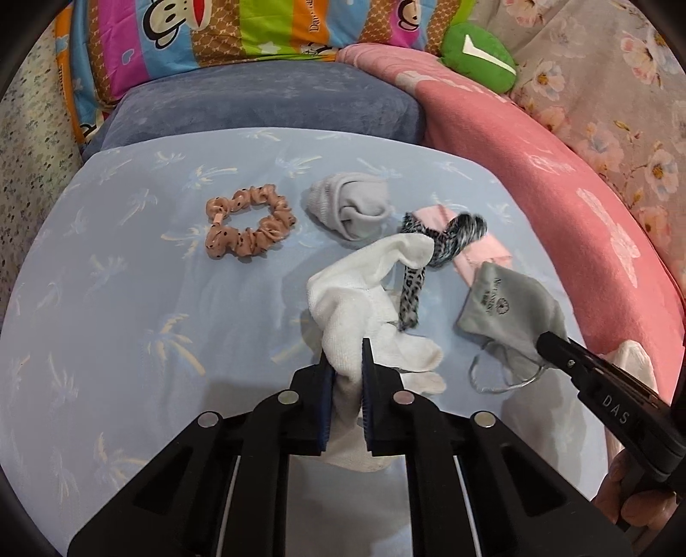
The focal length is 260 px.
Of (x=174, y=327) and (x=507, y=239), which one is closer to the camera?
(x=174, y=327)

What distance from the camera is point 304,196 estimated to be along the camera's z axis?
0.23 meters

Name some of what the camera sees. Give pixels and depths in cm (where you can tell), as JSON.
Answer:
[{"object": "tan dotted scrunchie", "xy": [249, 227]}, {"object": "blue cushion", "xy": [266, 103], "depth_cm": 37.6}, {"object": "light-blue cloth", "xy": [128, 300], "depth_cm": 14.2}, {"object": "leopard-print ribbon", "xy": [436, 253]}, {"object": "rolled grey sock", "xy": [352, 205], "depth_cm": 17.7}, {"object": "green round pillow", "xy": [475, 60]}]

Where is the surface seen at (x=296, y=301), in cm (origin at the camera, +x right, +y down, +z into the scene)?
(-3.4, 1.4, 17.2)

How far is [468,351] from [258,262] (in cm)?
16.7

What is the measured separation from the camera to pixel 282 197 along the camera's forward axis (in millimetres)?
203

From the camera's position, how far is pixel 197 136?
262mm

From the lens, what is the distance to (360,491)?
0.374 ft

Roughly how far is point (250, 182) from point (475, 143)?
0.45m

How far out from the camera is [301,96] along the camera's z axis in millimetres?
410

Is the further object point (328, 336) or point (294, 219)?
point (294, 219)

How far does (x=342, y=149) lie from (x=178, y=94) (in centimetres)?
40.3

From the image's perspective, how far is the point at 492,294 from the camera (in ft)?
0.53

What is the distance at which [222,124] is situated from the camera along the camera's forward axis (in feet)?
1.12

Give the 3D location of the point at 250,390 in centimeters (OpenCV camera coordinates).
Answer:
(-5.7, 6.3, 13.4)

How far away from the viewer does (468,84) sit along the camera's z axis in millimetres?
605

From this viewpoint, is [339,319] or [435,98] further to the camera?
[435,98]

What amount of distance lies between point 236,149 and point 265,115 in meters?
0.19
